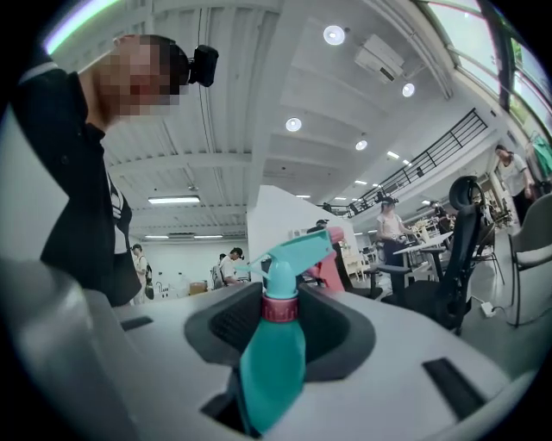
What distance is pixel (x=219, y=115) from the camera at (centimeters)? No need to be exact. approx. 119 centimeters
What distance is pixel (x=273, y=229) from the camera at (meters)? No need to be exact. approx. 3.33 meters
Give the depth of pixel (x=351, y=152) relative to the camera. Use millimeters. approx. 4153 millimeters
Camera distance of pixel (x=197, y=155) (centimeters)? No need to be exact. approx. 163 centimeters
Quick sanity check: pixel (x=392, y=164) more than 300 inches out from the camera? no
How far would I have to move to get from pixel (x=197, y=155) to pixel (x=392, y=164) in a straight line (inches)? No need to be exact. approx. 249 inches
